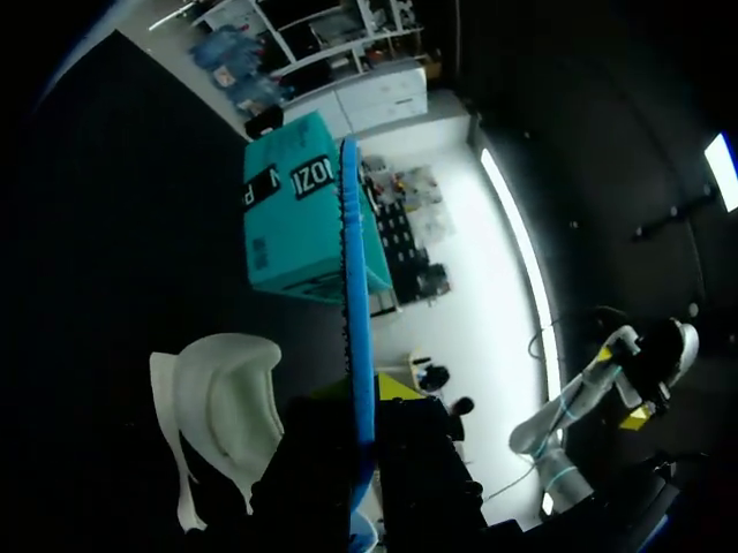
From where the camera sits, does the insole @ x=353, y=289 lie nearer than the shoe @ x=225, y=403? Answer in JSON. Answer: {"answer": true}
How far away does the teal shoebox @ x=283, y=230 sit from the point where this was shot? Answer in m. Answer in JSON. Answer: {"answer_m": 0.317}
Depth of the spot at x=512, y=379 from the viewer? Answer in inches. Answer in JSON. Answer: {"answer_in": 105.9}
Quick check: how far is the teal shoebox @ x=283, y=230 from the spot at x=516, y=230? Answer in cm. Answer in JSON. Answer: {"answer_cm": 309.0}
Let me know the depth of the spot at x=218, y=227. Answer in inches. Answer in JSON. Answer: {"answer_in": 11.1}
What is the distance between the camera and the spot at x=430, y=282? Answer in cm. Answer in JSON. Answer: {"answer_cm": 273.6}
